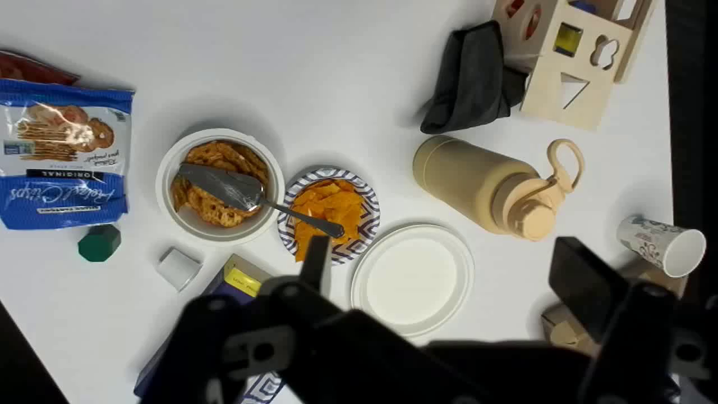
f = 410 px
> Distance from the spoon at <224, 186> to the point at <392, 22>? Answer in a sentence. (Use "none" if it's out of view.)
The point at <392, 22> and the spoon at <224, 186> sit about 322 millimetres from each other.
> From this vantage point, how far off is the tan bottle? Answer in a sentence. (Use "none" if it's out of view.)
The range from the camera to the tan bottle is 484 millimetres.
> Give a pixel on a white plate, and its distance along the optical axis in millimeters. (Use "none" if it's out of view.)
<412, 281>, 710 millimetres
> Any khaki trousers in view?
no
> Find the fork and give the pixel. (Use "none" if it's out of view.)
none
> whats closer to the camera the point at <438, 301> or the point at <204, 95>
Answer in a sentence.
Of the point at <438, 301> and the point at <204, 95>, the lower depth value goes to the point at <204, 95>.
